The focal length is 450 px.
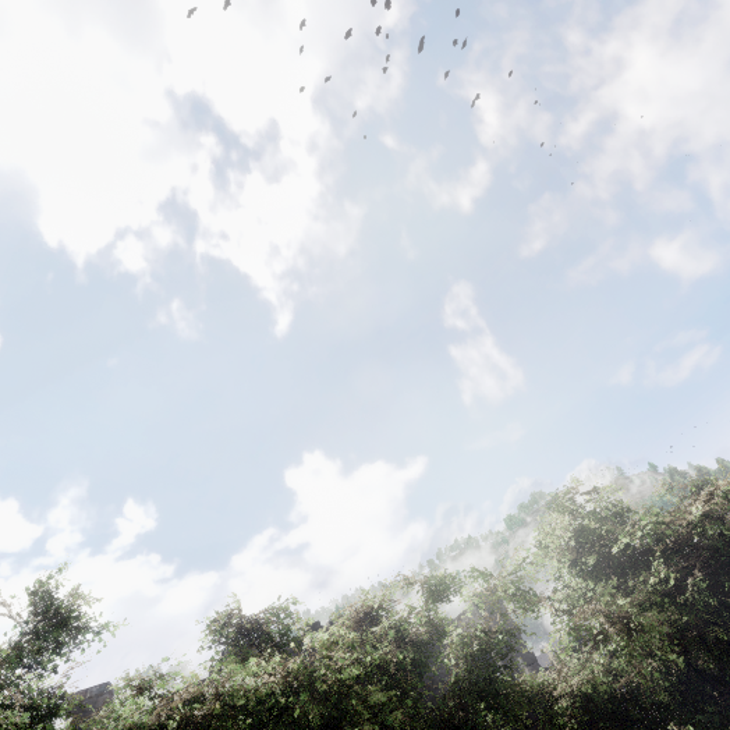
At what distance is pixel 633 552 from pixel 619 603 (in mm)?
4999

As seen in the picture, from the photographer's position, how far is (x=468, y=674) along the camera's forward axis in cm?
953

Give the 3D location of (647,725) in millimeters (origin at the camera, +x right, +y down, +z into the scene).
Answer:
(8444, 10780, 13375)

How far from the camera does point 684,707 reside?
41.0 feet

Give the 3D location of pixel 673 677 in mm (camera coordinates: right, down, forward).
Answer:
(8827, 8964, 12714)

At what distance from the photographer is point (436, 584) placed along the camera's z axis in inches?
484

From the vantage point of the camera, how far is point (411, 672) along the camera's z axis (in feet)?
37.9

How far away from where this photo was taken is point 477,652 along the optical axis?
31.7 feet

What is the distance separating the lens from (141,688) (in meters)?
9.60

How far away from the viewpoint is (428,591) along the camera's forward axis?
12.4m

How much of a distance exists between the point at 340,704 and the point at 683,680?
11426mm

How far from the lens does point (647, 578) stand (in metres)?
12.8

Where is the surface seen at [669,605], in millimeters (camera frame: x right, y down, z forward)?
(7783, 6174, 11300)

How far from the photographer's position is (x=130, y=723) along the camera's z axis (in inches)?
285
